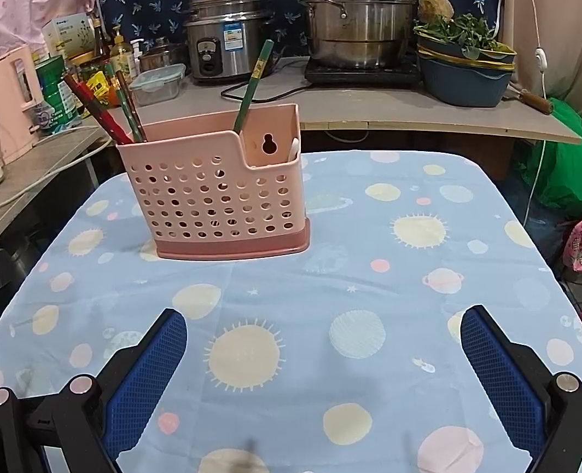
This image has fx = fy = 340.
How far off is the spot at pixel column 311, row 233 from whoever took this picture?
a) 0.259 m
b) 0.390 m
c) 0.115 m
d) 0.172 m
b
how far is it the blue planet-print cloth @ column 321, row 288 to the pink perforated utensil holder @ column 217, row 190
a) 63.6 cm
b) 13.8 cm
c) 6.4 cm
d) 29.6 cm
b
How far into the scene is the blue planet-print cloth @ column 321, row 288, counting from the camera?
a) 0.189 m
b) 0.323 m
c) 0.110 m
b
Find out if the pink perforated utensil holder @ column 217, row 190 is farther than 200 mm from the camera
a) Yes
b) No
a
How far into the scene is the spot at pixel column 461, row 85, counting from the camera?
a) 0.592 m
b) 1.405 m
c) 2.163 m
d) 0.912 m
a
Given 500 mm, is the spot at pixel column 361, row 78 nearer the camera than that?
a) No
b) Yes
a
